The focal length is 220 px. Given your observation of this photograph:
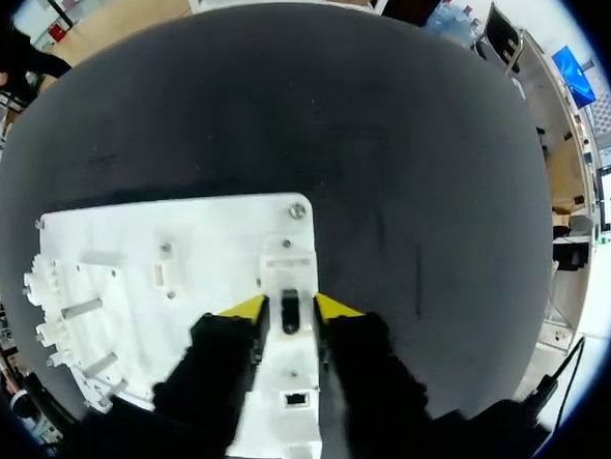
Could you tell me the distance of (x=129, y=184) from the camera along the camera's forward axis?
0.128 m

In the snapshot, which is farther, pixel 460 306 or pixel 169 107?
pixel 460 306

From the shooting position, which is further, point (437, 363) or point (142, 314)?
point (437, 363)

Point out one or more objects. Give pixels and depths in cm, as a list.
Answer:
- white socket block [288, 264]: 11.3 cm
- small black plug [289, 314]: 9.7 cm

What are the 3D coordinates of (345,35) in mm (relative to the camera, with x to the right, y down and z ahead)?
(41, -189, 149)

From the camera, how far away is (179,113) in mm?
133

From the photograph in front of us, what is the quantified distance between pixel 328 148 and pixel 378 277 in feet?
0.318

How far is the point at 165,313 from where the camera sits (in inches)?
4.84

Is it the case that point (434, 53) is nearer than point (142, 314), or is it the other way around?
point (142, 314)

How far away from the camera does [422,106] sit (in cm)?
15.5

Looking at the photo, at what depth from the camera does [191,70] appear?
133 mm

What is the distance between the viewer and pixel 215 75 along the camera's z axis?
13.6 cm

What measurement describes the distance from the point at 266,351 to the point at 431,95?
25.9 centimetres

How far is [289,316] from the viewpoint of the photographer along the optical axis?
96mm

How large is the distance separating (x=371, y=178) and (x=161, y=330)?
7.43 inches

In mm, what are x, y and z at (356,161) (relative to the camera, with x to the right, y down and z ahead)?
(36, -48, 147)

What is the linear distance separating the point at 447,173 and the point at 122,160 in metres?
0.276

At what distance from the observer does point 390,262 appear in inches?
5.85
